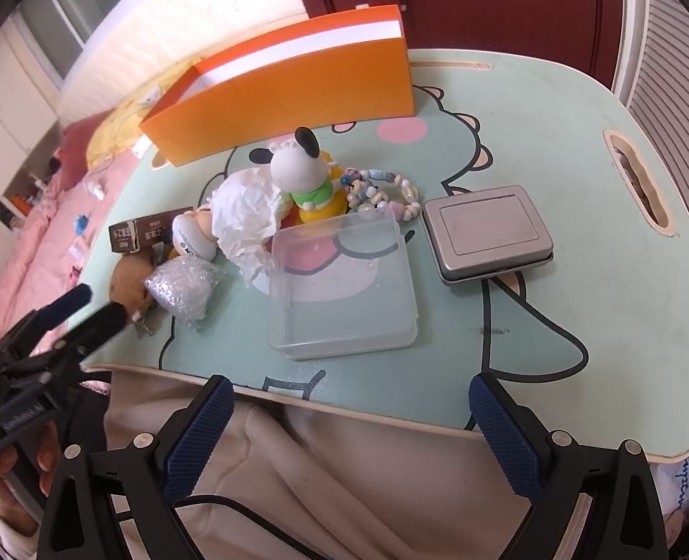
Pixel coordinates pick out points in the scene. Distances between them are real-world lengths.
**Question:** Distance of the spot at <242, 235> relative to the spot at <330, 344>? Spell it out.
**Answer:** Seven centimetres

**Question:** Distance of the spot at <222, 210> relative to the spot at <284, 386>? Spell it out.
**Answer:** Ten centimetres

**Question:** Distance of the spot at <339, 320> relative to the spot at <348, 357>? Spell it out.
**Answer:** Two centimetres

**Question:** how far away is the spot at <339, 320> from the camera in this shot
Spell it out.
**Answer:** Fourteen centimetres

**Question:** Is the spot at <307, 423> farther from the camera than the spot at <222, 210>, or is it the other way around?
**Answer:** The spot at <222, 210>

